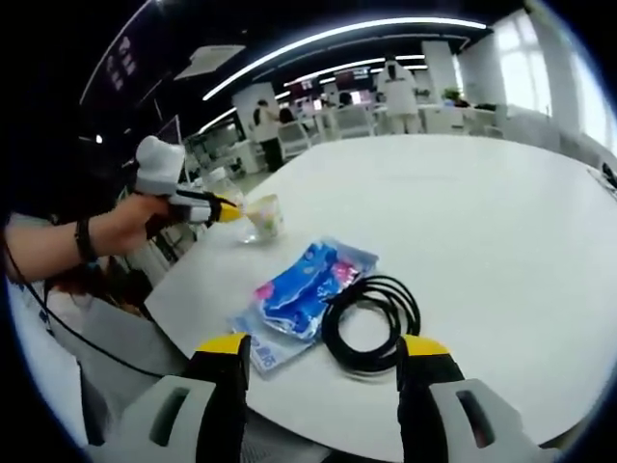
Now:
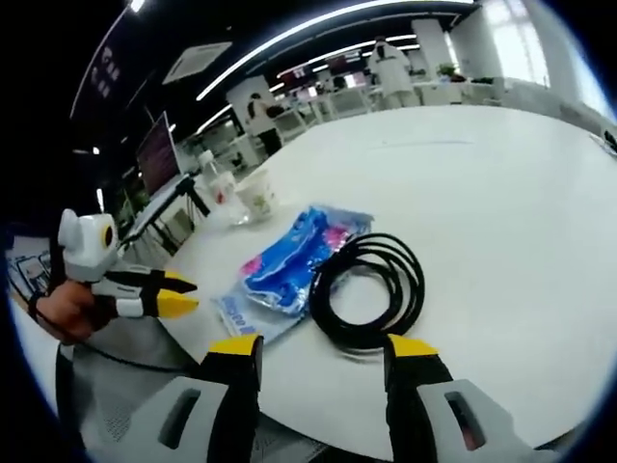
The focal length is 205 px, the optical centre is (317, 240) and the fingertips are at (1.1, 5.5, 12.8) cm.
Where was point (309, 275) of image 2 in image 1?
[321, 306]
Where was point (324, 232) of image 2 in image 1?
[333, 267]
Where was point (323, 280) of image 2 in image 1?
[334, 311]
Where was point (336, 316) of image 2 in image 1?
[345, 343]
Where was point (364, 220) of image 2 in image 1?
[370, 259]
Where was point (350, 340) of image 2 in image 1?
[356, 364]
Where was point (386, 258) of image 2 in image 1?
[388, 296]
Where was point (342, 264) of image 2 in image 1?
[351, 299]
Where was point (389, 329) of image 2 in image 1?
[389, 357]
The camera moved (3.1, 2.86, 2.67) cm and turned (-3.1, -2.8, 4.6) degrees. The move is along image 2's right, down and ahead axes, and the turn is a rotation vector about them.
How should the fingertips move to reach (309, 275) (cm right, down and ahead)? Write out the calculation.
Match in image 1: (321, 306)
Lens distortion: small
Without the rotation = (321, 306) rotated by (3.1, 2.8, -4.6) degrees = (336, 293)
Shift in x = 336 - 309 = 27 px
Pixels from centre = 336 - 317 = 19 px
Depth = (focal length * move right - pixels from centre * move ahead) / shift = (205 * 3.1 - 19 * 2.67) / 27 = (635.5 - 50.73) / 27 = 584.77 / 27 = 21.7 cm
Right of the camera = (x - centre x) * depth / focal length = (309 - 317) * 21.7 / 205 = -0.8 cm
Down from the camera = (y - centre y) * depth / focal length = (275 - 240) * 21.7 / 205 = 3.7 cm
Offset = (right, down, depth) - fingertips = (-0.8, 3.7, 21.7) - (1.1, 5.5, 12.8) = (-1.9, -1.8, 8.9) cm
Between the fingers? no
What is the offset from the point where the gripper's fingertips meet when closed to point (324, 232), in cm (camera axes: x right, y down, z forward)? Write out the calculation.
Match in image 1: (333, 267)
Lens distortion: small
Without the rotation = (333, 267) rotated by (3.1, 2.8, -4.6) degrees = (345, 254)
Shift in y = 254 - 232 = 22 px
Pixels from centre = 254 - 240 = 14 px
Depth = (focal length * move down - pixels from centre * move ahead) / shift = (205 * 2.86 - 14 * 2.67) / 22 = (586.3 - 37.38) / 22 = 548.92 / 22 = 25.0 cm
Right of the camera = (x - centre x) * depth / focal length = (324 - 317) * 25.0 / 205 = 0.9 cm
Down from the camera = (y - centre y) * depth / focal length = (232 - 240) * 25.0 / 205 = -1.0 cm
Offset = (right, down, depth) - fingertips = (0.9, -1.0, 25.0) - (1.1, 5.5, 12.8) = (-0.2, -6.5, 12.2) cm
Between the fingers? no
